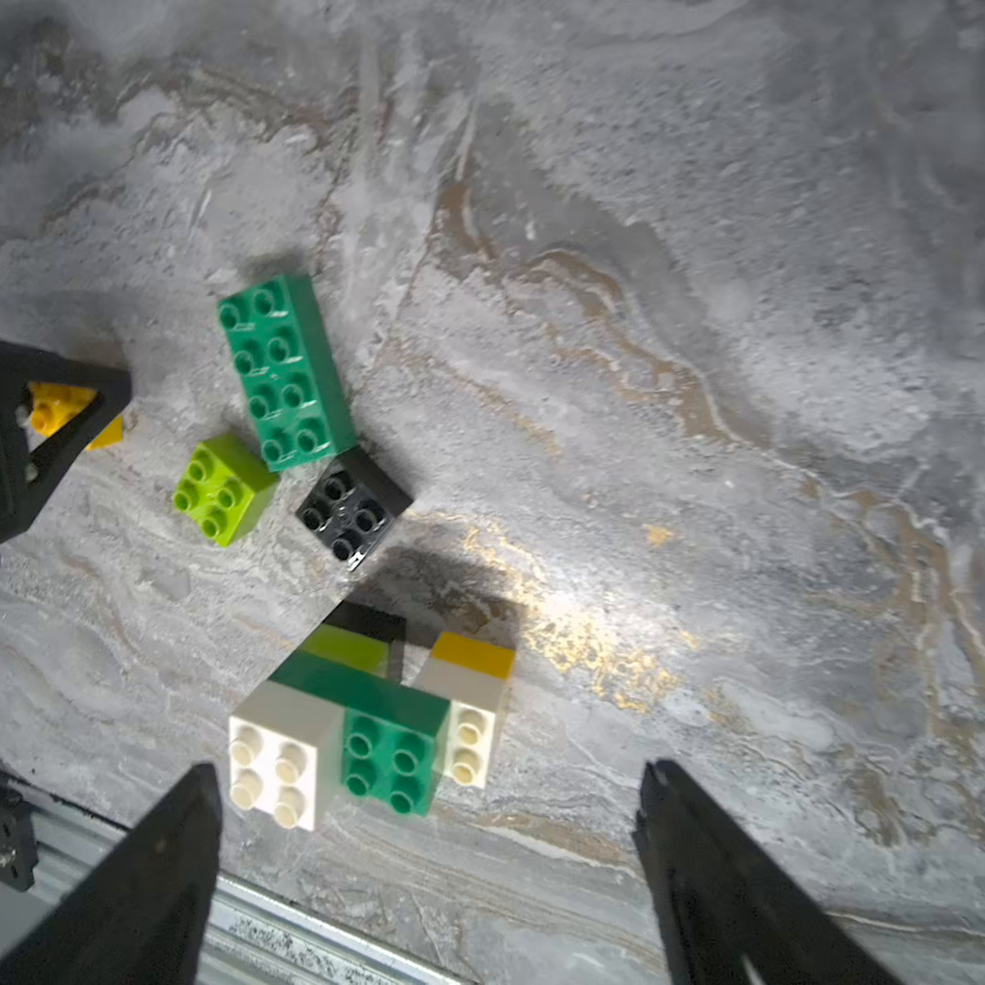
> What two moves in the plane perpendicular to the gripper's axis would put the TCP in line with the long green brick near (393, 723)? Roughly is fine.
The sideways and vertical offset from the gripper's axis to the long green brick near (393, 723) is 16 mm left and 60 mm down.
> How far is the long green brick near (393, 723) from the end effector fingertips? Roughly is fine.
The straight-line distance between the gripper tips and the long green brick near (393, 723) is 91 mm.
